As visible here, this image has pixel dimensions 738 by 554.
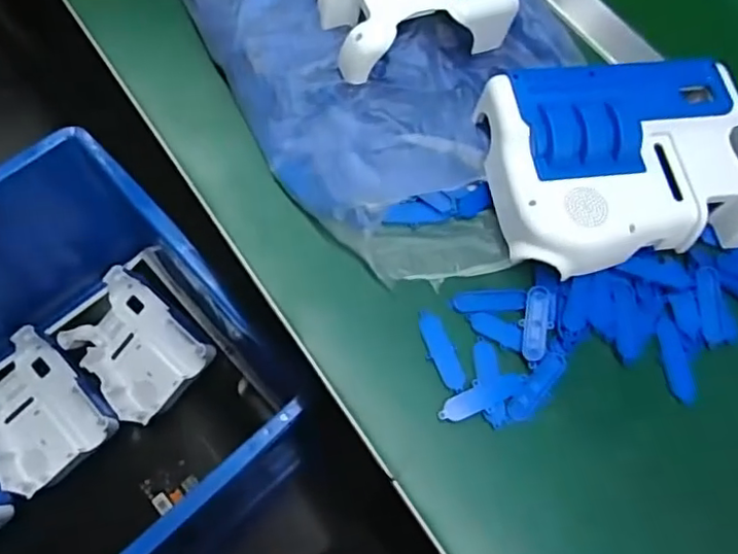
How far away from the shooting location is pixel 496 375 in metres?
0.41

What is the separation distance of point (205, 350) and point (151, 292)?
0.14 meters

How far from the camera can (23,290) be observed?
890mm

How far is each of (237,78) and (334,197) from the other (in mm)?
131

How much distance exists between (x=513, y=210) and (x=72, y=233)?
2.389 feet

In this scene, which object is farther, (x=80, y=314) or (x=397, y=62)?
(x=80, y=314)

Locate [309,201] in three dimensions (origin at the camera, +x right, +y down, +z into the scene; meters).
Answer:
(-0.043, -0.054, 0.446)

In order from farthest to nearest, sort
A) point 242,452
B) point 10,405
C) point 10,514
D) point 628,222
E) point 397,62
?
1. point 10,405
2. point 10,514
3. point 242,452
4. point 397,62
5. point 628,222

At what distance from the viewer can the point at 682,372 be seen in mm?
420

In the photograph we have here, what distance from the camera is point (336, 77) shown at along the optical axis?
0.46m

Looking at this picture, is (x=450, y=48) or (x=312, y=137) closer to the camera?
(x=312, y=137)

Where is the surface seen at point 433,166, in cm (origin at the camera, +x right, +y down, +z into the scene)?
(4.6, -7.9, 44.3)

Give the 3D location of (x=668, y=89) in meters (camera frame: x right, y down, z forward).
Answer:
(0.210, -0.132, 0.444)

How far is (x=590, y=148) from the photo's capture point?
41.9 cm

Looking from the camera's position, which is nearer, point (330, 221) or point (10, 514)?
point (330, 221)

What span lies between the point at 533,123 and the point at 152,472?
683 millimetres

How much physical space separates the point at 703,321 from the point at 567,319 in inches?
3.74

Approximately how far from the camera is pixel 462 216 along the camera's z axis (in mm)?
457

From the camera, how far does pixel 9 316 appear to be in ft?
2.90

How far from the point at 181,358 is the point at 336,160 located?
511 millimetres

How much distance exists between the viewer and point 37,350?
865 millimetres

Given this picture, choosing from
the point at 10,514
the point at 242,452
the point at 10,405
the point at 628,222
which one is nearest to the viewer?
the point at 628,222

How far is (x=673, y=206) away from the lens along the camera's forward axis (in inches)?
16.93
